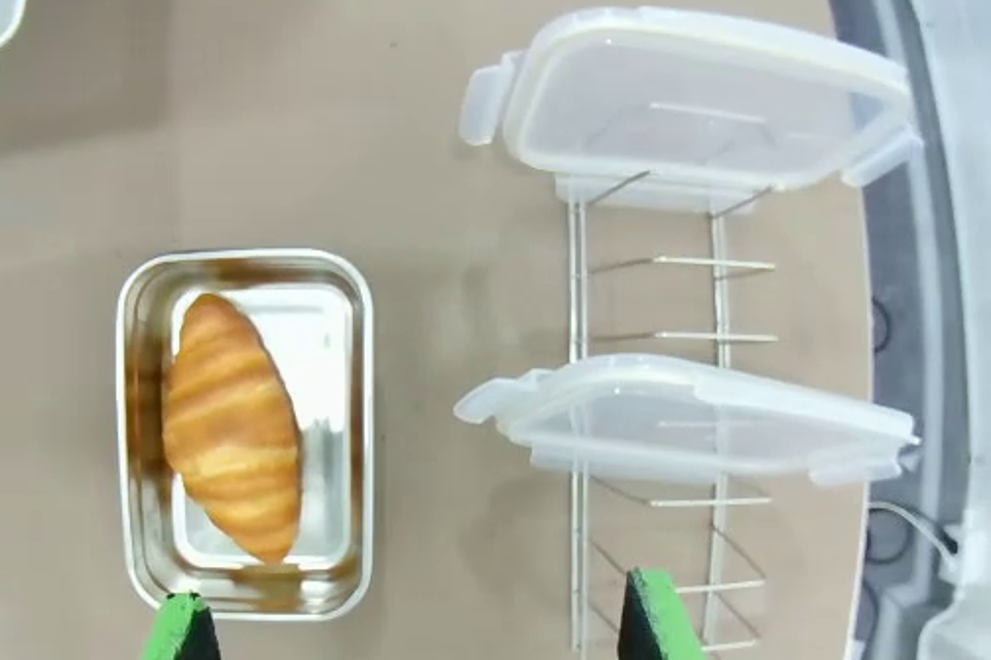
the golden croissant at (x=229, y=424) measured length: 12 cm
